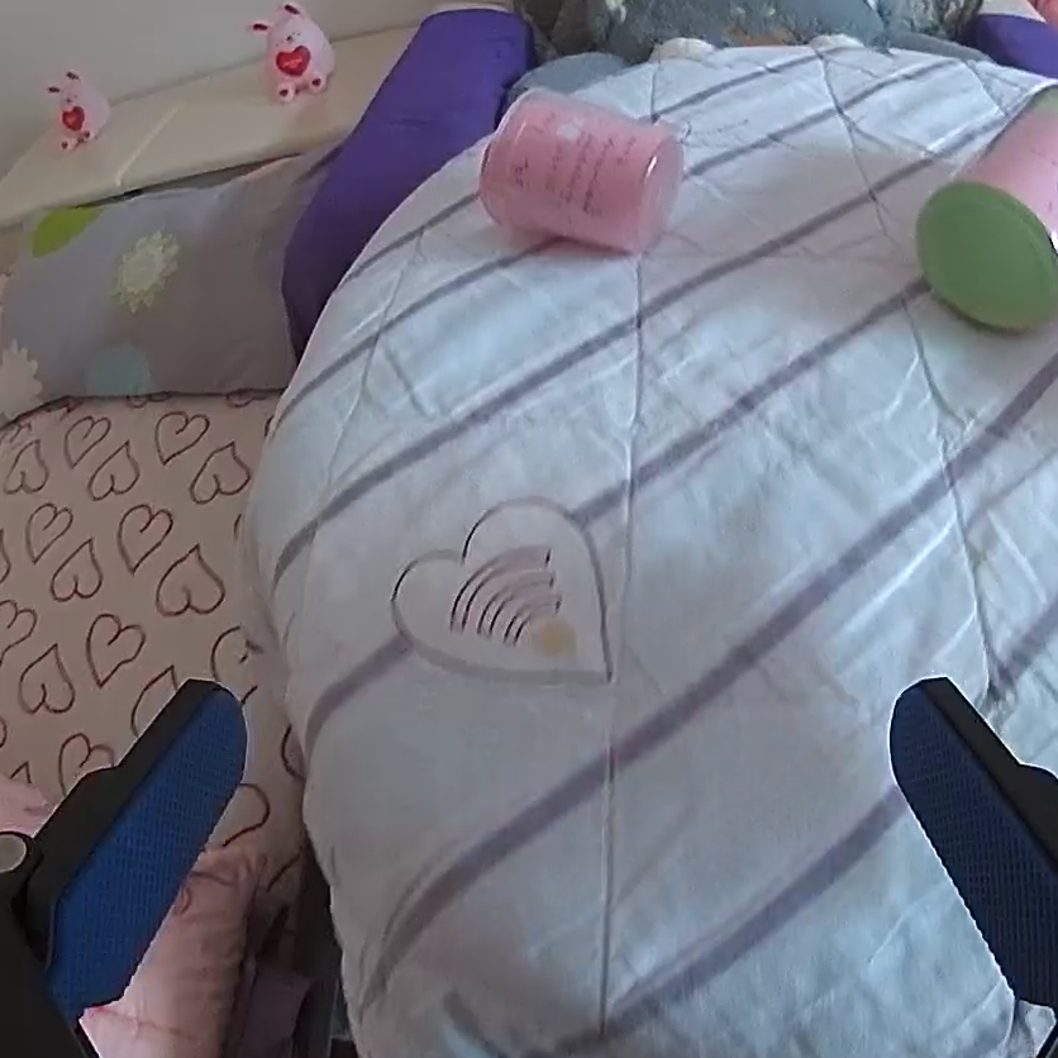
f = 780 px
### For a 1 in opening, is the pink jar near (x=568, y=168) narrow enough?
no

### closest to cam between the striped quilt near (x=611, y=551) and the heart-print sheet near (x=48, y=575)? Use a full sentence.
Of the striped quilt and the heart-print sheet near (x=48, y=575), the camera is closer to the striped quilt.

